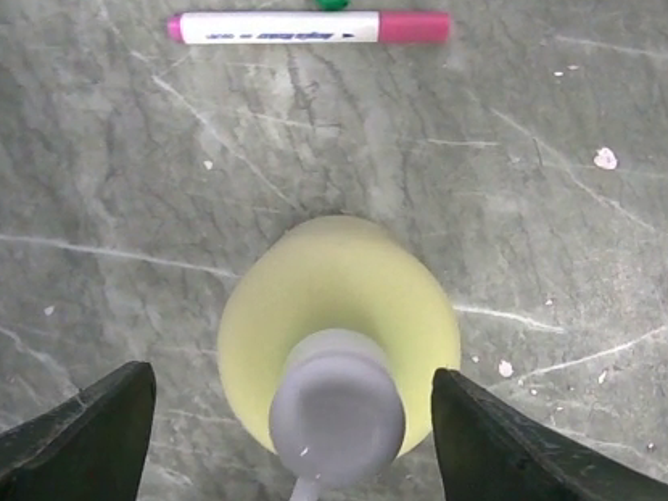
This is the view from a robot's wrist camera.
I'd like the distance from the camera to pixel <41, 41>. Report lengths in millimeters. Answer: 291 millimeters
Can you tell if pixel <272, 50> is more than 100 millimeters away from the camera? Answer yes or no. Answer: Yes
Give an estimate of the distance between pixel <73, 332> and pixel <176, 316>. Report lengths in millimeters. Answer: 53 millimeters
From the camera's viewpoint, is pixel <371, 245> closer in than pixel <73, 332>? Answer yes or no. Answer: Yes
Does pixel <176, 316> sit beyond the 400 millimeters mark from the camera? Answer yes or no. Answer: No
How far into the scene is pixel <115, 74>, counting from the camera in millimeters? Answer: 292 millimeters
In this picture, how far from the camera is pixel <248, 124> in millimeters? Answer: 295 millimeters
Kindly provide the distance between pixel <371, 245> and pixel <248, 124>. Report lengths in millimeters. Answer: 129 millimeters
